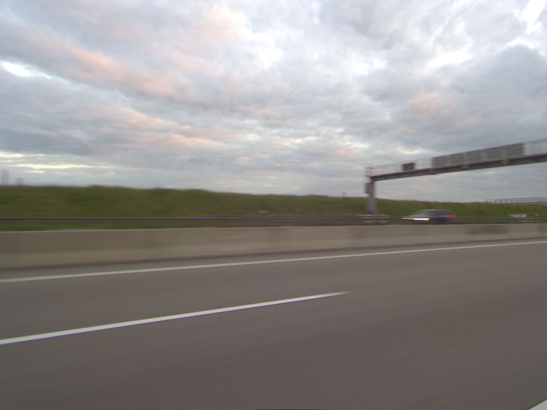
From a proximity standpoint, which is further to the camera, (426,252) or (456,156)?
(456,156)

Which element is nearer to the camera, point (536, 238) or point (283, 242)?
point (283, 242)

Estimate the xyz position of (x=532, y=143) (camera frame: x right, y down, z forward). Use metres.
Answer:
(20.31, -4.63, 25.26)

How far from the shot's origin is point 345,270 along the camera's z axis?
7943 millimetres

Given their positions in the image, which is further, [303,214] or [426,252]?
[303,214]

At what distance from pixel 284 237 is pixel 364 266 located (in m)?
3.13

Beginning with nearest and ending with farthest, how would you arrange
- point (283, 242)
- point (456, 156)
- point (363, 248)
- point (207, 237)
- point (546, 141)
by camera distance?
point (207, 237) → point (283, 242) → point (363, 248) → point (546, 141) → point (456, 156)

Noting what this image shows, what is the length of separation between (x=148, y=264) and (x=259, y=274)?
9.73ft

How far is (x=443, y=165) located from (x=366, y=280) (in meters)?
29.9

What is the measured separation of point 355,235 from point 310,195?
31.2 meters

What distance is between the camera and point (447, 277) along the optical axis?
24.2 feet

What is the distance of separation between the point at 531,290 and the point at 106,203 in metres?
30.5

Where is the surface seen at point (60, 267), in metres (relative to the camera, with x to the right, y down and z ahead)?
(-4.93, 1.39, 8.11)

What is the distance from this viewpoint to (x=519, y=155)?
25141 millimetres

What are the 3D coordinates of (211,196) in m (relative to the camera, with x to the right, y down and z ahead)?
(-6.40, -0.78, 35.21)

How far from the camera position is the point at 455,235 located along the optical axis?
1525cm

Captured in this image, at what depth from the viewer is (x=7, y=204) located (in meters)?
26.7

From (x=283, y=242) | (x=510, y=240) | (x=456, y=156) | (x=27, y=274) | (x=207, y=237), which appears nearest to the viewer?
(x=27, y=274)

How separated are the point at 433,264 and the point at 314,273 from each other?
12.2 feet

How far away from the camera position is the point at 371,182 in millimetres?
41356

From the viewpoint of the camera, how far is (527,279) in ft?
23.8

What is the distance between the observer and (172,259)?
9.22 meters

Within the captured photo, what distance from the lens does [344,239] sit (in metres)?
12.2
